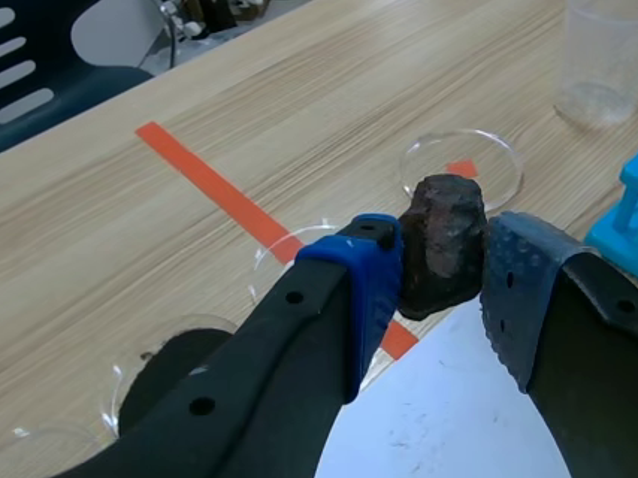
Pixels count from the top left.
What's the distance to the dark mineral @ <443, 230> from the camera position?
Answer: roughly 14.7 cm
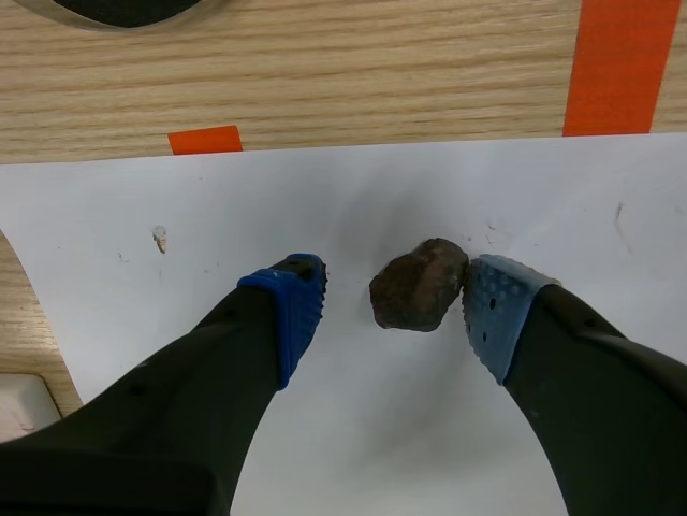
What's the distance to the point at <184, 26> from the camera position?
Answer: roughly 10.6 cm
